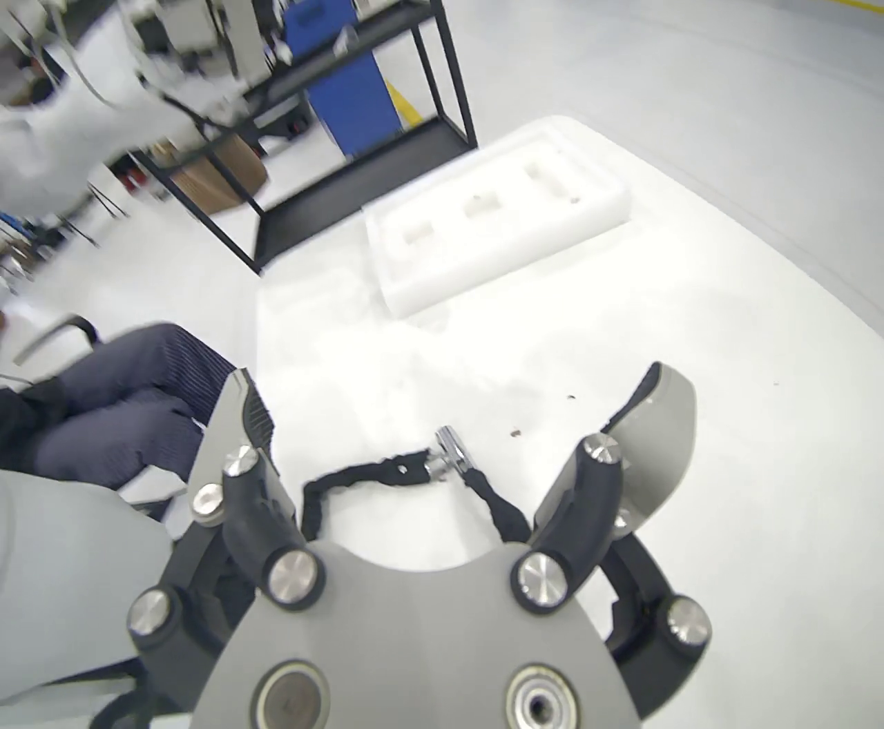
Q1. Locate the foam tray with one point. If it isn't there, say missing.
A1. (496, 219)

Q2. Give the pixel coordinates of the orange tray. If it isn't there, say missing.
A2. missing

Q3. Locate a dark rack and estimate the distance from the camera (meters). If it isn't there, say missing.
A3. (388, 150), 1.08 m

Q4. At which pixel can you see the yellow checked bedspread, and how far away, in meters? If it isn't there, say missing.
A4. missing

